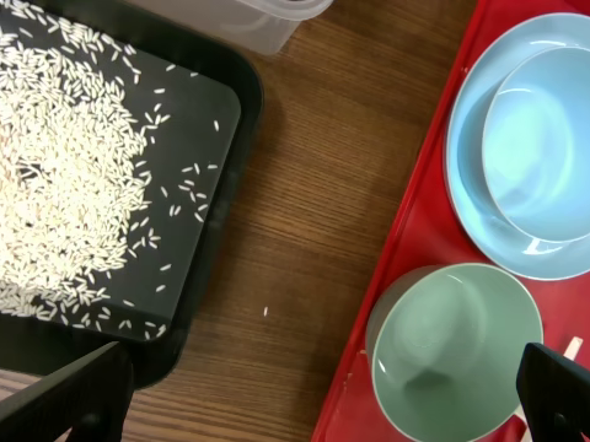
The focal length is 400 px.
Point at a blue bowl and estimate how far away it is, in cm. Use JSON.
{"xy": [562, 151], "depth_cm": 29.2}
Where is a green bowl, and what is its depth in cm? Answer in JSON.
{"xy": [455, 319], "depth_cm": 29.3}
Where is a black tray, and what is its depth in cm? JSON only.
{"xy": [31, 345], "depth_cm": 21.2}
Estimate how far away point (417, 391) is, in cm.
28.7
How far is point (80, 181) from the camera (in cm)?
22.2
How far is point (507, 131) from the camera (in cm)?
28.0
